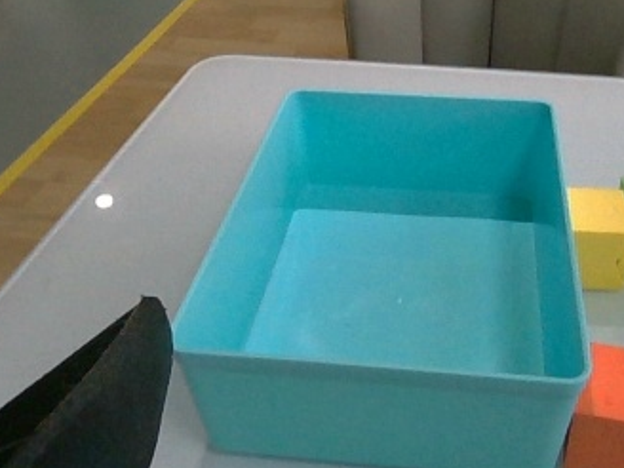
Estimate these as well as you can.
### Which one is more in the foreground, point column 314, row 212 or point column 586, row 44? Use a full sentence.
In the depth comparison of point column 314, row 212 and point column 586, row 44, the closer one is point column 314, row 212.

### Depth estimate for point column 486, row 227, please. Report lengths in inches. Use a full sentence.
The z-distance from the camera to point column 486, row 227 is 26.3 inches.

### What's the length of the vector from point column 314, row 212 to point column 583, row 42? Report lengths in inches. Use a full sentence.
Going straight from point column 314, row 212 to point column 583, row 42 covers 19.4 inches.

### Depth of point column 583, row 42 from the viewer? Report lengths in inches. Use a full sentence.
Looking through the camera, point column 583, row 42 is about 37.6 inches away.

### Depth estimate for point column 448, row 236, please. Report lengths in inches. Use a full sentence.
Point column 448, row 236 appears at a camera distance of 26.0 inches.

